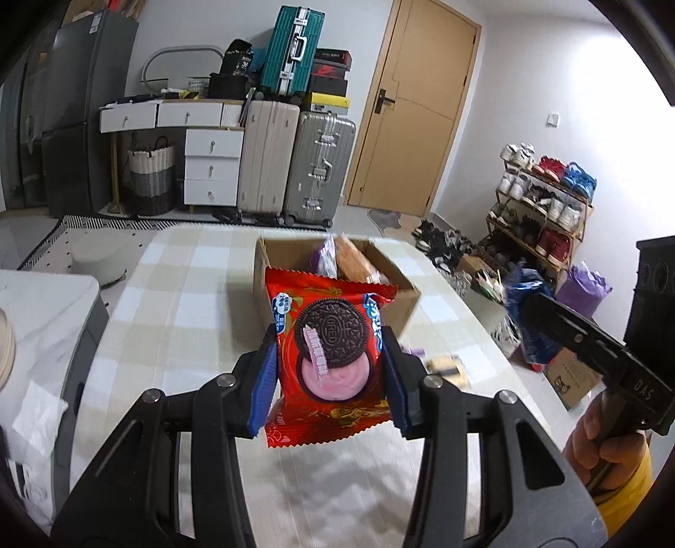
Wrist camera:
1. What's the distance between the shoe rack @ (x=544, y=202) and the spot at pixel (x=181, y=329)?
They're about 206.4 centimetres apart.
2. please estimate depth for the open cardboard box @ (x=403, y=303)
That's 30.9 centimetres.
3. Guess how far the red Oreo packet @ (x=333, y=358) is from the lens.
9.9 centimetres or so.
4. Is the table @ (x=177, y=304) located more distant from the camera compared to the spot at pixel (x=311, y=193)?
No.
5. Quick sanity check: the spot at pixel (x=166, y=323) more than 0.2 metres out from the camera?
Yes.
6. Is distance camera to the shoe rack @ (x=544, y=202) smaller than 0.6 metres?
No.
